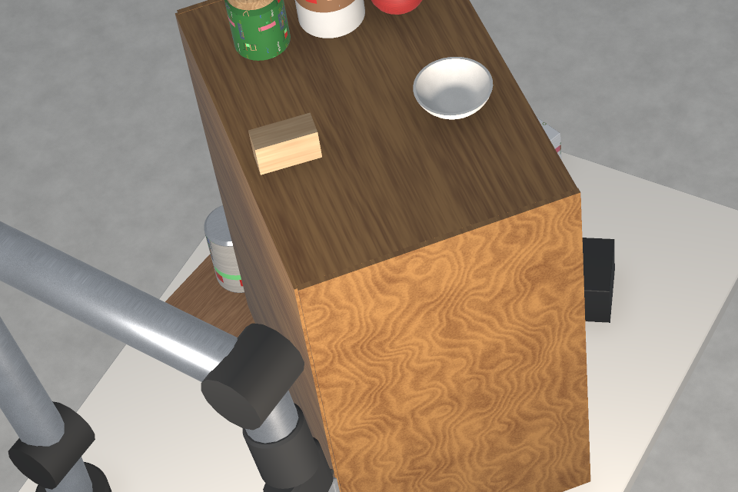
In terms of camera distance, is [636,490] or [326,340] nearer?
[326,340]

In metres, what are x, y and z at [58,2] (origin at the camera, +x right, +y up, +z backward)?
(-0.647, 0.507, -4.209)

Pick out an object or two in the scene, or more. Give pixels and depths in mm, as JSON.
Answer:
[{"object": "block", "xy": [285, 143], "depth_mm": 2108}]

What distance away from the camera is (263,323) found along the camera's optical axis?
2.573 m

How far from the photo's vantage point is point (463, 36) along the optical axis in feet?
7.316

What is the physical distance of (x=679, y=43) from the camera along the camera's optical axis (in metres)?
3.952

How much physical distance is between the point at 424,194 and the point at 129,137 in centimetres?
193.5

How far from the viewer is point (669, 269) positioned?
269.7cm

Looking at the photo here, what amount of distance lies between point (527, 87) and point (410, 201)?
6.135 feet

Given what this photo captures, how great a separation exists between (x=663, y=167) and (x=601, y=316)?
3.829ft

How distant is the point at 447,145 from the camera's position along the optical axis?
6.994ft

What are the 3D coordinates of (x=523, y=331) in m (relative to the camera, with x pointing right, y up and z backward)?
(0.169, -0.094, -2.218)

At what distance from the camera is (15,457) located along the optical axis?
95.87 inches

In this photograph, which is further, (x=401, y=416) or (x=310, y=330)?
(x=401, y=416)

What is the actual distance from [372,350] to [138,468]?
559 millimetres

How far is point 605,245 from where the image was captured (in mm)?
2647

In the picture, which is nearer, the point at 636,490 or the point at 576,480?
the point at 576,480

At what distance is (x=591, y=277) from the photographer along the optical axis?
2617 mm
